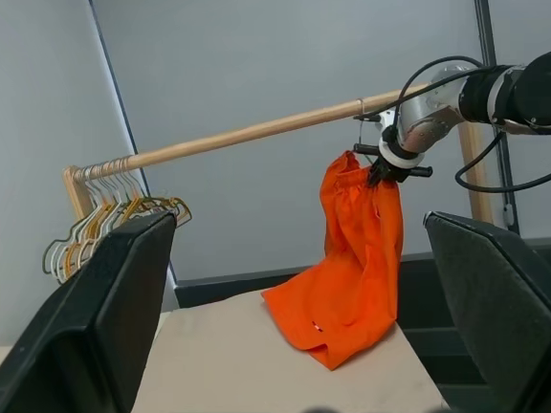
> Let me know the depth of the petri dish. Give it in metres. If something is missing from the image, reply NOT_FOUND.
NOT_FOUND
> Guess how far the shorts is from the lens. Give it in metres. If something is missing from the image, reply NOT_FOUND.
0.65m
> I want to know how far the point at (532,257) is from the camera. Give it in metres.
0.07m
